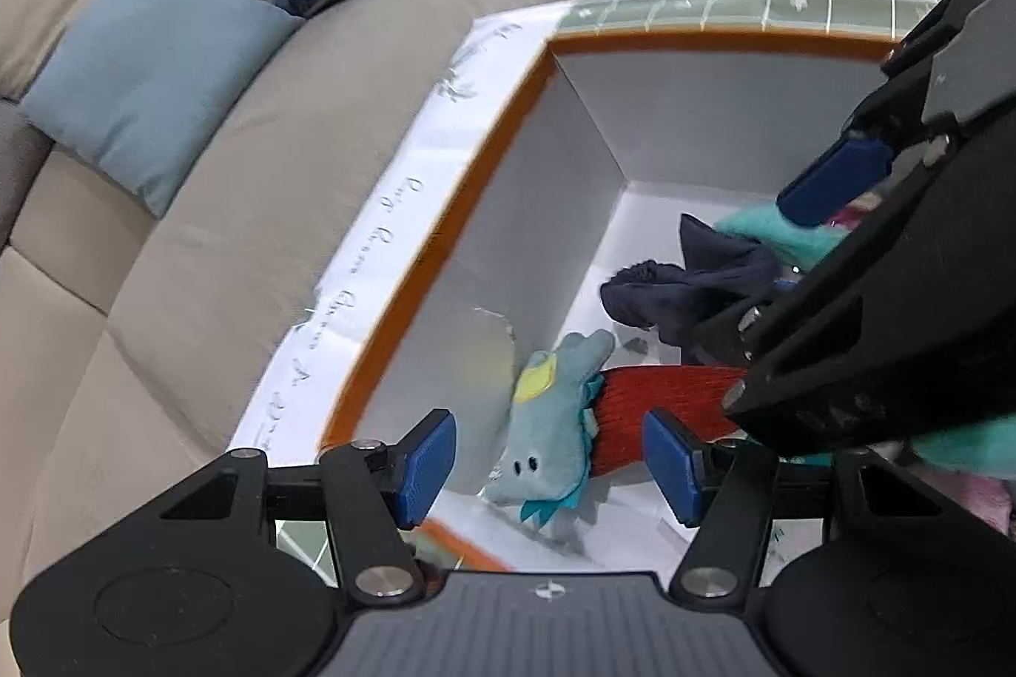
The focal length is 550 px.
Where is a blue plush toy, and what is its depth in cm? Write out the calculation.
Position in the image: (544, 467)
Edges: (523, 519), (583, 336)
Apparent span = sqrt((583 - 523)**2 + (519 - 336)**2) = 193 px
True span ~ 8.7 cm
Depth = focal length * true span / apparent span = 550 * 8.7 / 193 = 24.8 cm
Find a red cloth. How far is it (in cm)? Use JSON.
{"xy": [667, 391], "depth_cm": 21.5}
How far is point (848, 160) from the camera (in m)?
0.14
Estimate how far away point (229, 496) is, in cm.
7.9
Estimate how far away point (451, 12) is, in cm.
60.1
